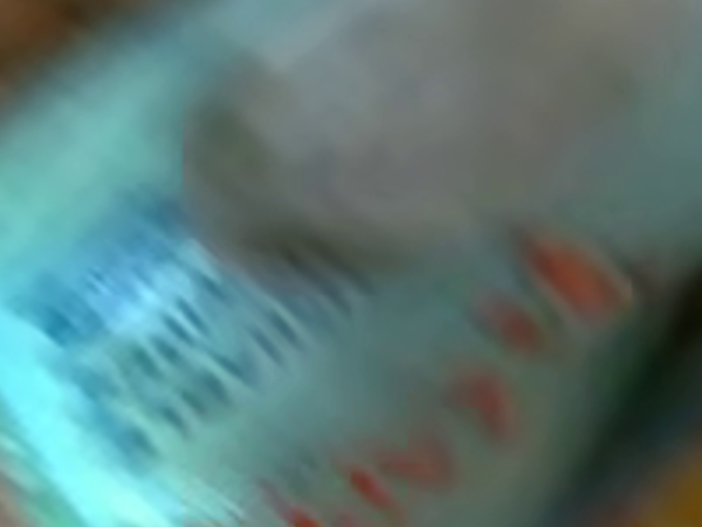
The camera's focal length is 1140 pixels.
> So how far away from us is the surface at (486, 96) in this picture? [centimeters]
approximately 10.2 cm
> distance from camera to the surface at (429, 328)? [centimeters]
approximately 10.2 cm
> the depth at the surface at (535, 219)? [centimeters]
approximately 10.2 cm
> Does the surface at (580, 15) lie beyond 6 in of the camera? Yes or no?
no
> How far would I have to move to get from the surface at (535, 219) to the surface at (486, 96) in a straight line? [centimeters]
approximately 1.2 cm
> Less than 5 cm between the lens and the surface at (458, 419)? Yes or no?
no
